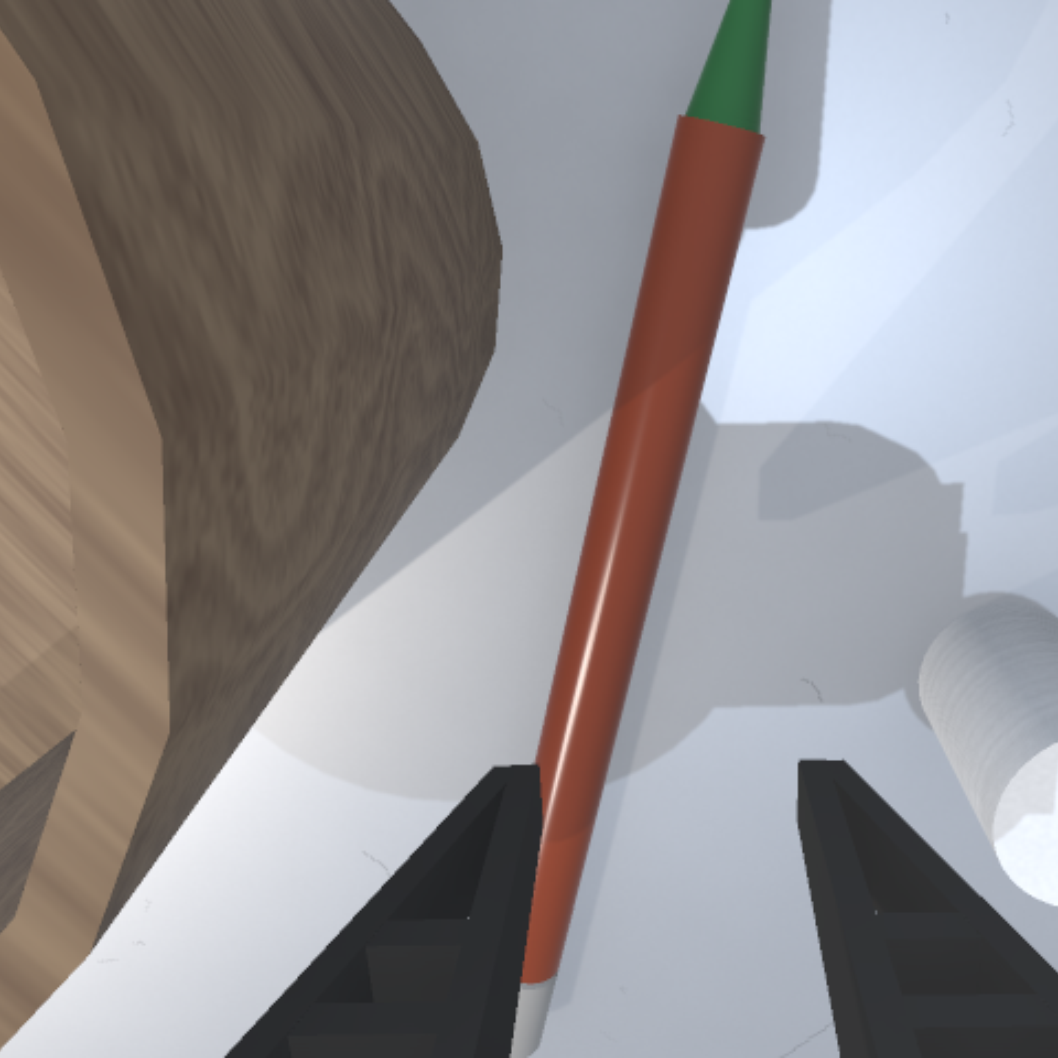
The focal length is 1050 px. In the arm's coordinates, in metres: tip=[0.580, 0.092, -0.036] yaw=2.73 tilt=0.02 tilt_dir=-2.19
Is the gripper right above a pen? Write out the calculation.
Pen: pixel (642, 474)
Where the gripper would land: (664, 612)
Gap right in the image ≈ -0.002 m
Gap up in the image ≈ 0.021 m
Image right, in the arm's axes = (cos(yaw), sin(yaw)) = (cos(2.73), sin(2.73)) = (-0.916, 0.400)
Image up, in the arm's axes = (-sin(yaw), cos(yaw)) = (-0.400, -0.916)
Move = gap right × image right + gap up × image up = -0.002 × (-0.916, 0.400) + 0.021 × (-0.400, -0.916) = (-0.007, -0.020) m
Target = tip + move = (0.580, 0.092) + (-0.007, -0.020) = (0.573, 0.072) m
Length of the move = √((-0.007)² + (-0.020)²) = 0.021 m
Lined up (within 0.02 m)? 0.021 ≥ 0.02, so no
